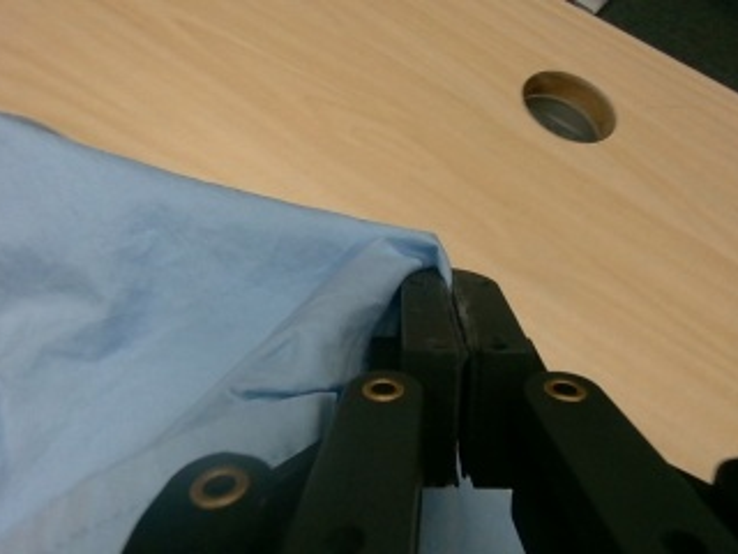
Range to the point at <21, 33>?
214 millimeters
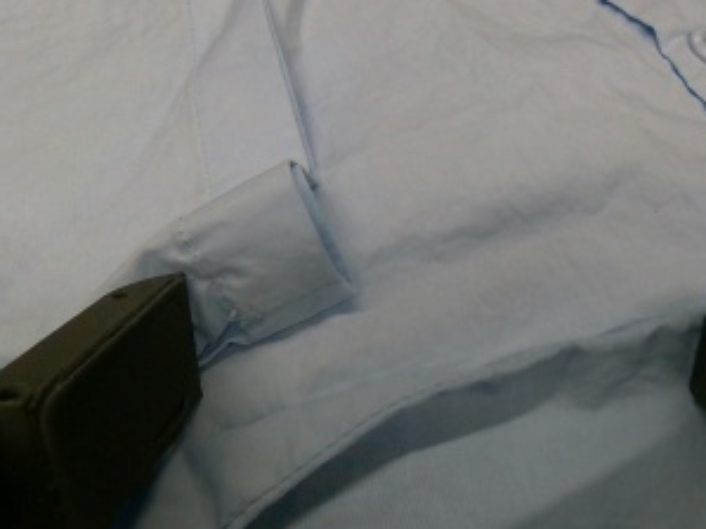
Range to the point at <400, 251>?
118 millimeters
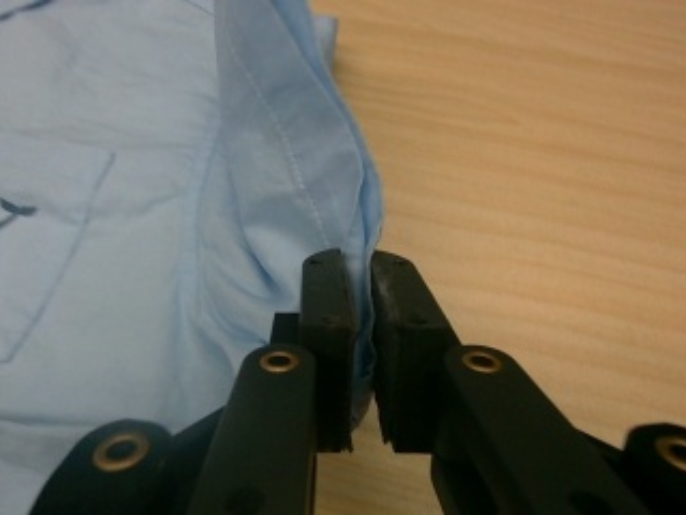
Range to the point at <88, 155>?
173 millimeters
